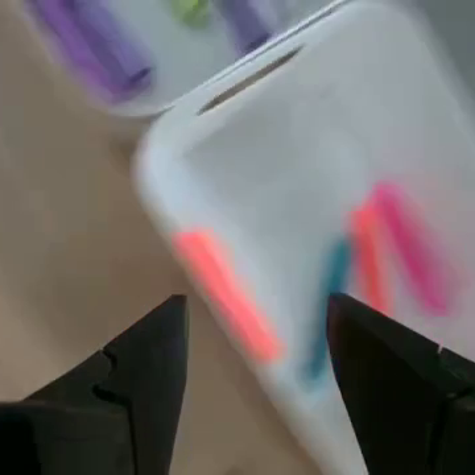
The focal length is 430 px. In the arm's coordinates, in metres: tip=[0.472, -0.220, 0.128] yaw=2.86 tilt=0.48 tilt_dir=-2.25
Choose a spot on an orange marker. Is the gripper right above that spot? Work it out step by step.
Orange marker: at (197, 246)
Going straight down, the gripper lands at: (193, 291)
Error right in the image ≈ 0.001 m
Error up in the image ≈ 0.024 m
Image right, in the arm's axes = (cos(yaw), sin(yaw)) = (cos(2.86), sin(2.86)) = (-0.961, 0.278)
Image up, in the arm's axes = (-sin(yaw), cos(yaw)) = (-0.278, -0.961)
Move = error right × image right + error up × image up = 0.001 × (-0.961, 0.278) + 0.024 × (-0.278, -0.961) = (-0.008, -0.023) m
Target = tip + move = (0.472, -0.220) + (-0.008, -0.023) = (0.464, -0.243) m
Distance to move = √((-0.008)² + (-0.023)²) = 0.024 m
Lined up (within 0.02 m)? 0.024 ≥ 0.02, so no
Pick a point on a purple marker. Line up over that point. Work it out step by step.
Purple marker: at (103, 53)
Going straight down, the gripper lands at: (193, 291)
Error right in the image ≈ -0.048 m
Error up in the image ≈ 0.117 m
Image right, in the arm's axes = (cos(yaw), sin(yaw)) = (cos(2.86), sin(2.86)) = (-0.961, 0.278)
Image up, in the arm's axes = (-sin(yaw), cos(yaw)) = (-0.278, -0.961)
Move = error right × image right + error up × image up = -0.048 × (-0.961, 0.278) + 0.117 × (-0.278, -0.961) = (0.014, -0.126) m
Target = tip + move = (0.472, -0.220) + (0.014, -0.126) = (0.486, -0.346) m
Distance to move = √(0.014² + (-0.126)²) = 0.127 m
Already lined up (within 0.02 m)? 0.127 ≥ 0.02, so no
